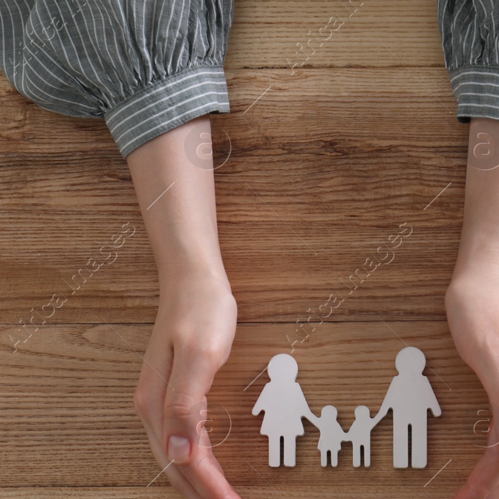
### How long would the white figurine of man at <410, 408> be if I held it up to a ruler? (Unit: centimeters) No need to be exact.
8cm

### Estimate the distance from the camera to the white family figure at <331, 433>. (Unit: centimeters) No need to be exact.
53cm

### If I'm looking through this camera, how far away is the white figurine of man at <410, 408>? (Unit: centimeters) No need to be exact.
53cm

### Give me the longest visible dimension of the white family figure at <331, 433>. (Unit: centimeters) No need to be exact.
12cm

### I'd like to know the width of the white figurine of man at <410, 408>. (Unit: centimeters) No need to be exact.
4cm

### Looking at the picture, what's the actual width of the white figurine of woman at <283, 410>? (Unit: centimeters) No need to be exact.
4cm

